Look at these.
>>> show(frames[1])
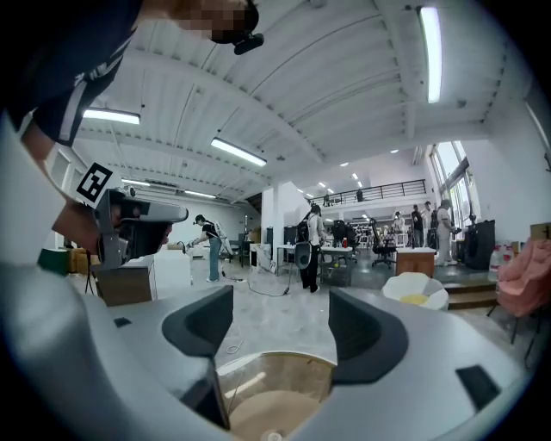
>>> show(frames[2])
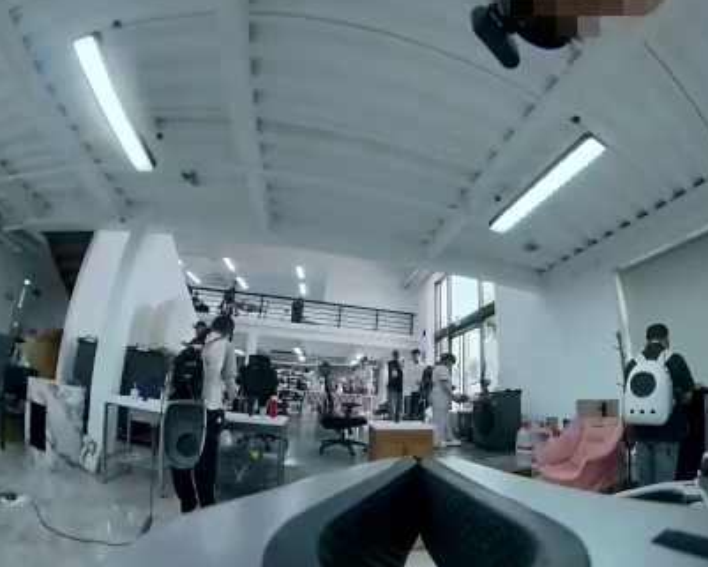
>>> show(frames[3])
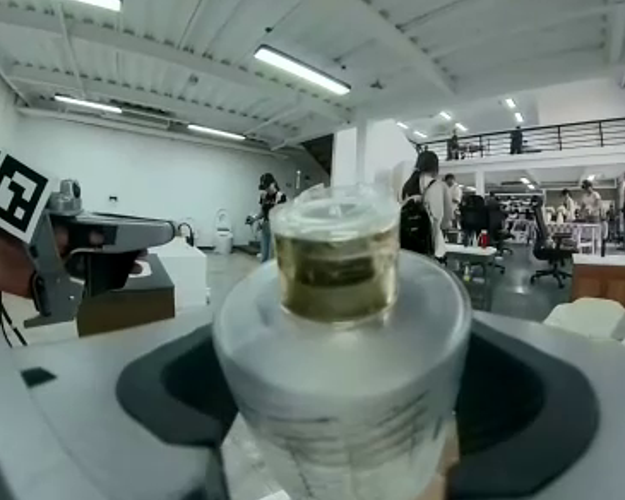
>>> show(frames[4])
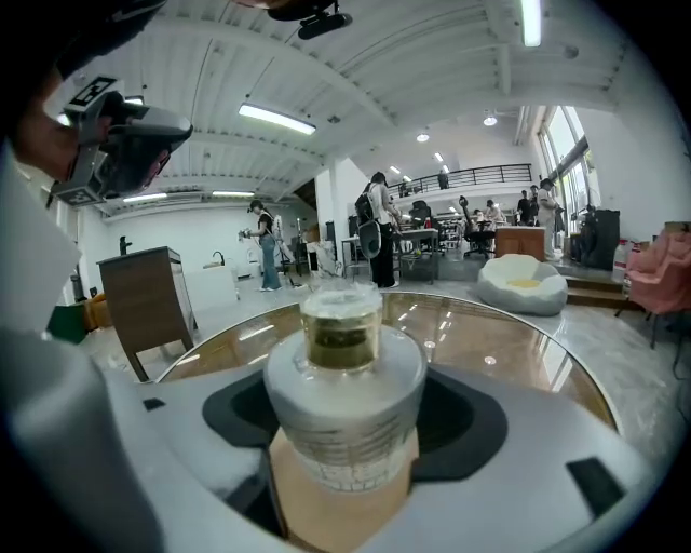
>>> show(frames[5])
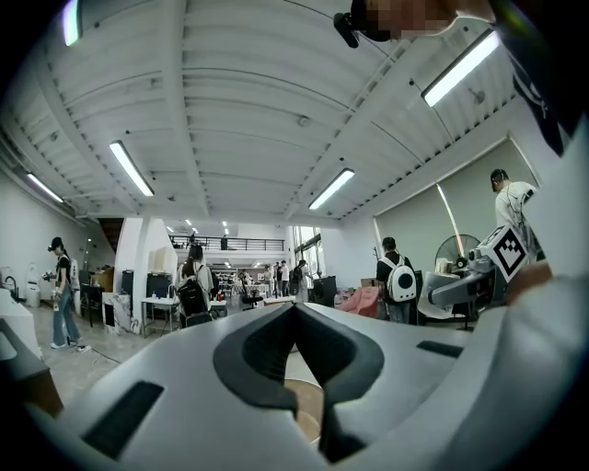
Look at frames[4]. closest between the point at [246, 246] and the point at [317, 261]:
the point at [317, 261]
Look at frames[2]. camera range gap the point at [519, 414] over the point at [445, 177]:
0.75 m
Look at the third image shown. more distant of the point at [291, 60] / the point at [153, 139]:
the point at [153, 139]
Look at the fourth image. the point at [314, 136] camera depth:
2.61 m
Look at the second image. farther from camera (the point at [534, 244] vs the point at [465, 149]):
the point at [534, 244]
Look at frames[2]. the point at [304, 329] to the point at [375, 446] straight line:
3.37 m
